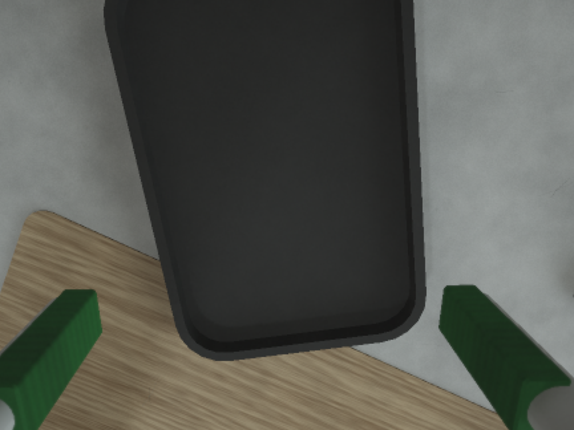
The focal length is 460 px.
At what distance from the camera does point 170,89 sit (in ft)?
0.86

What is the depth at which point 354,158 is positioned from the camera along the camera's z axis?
0.900 ft

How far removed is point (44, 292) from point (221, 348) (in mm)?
122

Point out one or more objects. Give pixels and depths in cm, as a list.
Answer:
- tray (277, 137): 27.0 cm

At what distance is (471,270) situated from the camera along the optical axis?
0.979 feet

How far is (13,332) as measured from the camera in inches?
11.84

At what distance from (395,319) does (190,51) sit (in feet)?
0.67

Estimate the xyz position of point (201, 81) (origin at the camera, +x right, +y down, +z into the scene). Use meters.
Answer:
(-0.048, -0.074, 0.262)

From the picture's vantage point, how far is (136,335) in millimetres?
303

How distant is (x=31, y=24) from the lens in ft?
0.84

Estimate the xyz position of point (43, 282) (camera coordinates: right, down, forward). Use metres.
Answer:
(-0.159, 0.044, 0.292)

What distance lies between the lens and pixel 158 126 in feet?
0.88

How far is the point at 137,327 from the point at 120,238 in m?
0.06

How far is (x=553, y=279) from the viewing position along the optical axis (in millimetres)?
301
